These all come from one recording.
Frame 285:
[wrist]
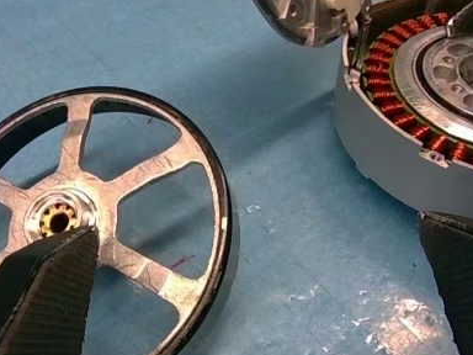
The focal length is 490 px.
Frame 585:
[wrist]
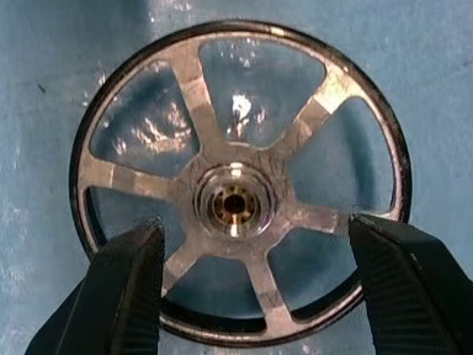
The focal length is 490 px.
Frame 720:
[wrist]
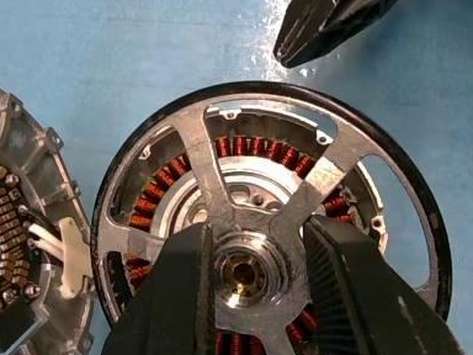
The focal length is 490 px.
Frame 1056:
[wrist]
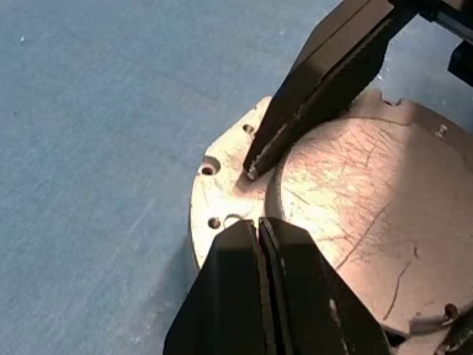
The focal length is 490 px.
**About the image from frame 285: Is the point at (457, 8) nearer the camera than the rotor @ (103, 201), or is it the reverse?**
The rotor @ (103, 201).

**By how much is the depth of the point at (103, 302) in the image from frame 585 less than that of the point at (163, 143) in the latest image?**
9.8 centimeters.

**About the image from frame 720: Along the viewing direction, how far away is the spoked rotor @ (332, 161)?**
Approx. 10.3 centimeters.

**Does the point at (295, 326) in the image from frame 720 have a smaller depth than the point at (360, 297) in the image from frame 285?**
Yes.

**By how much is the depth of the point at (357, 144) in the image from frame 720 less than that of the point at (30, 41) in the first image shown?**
10.3 centimeters.

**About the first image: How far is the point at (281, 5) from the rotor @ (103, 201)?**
Approx. 6.8 centimeters.

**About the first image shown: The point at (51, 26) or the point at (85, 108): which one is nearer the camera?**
The point at (85, 108).

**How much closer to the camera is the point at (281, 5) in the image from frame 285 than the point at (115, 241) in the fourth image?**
2.2 centimeters.

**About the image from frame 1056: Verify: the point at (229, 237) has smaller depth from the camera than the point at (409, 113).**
Yes.

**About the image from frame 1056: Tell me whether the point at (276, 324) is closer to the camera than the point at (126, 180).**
Yes.

